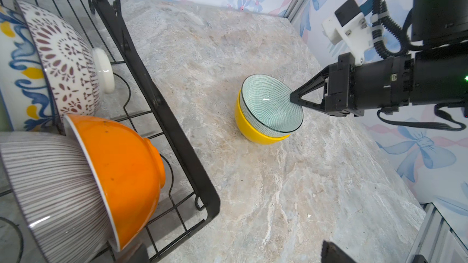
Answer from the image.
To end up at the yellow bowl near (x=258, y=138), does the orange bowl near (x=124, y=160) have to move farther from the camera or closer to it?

Farther.

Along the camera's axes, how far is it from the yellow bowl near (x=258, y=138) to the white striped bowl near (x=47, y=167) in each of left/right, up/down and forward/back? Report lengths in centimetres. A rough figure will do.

15 cm to the left, 2 cm down, 18 cm back.

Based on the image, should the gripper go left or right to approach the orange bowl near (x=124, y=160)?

Left.

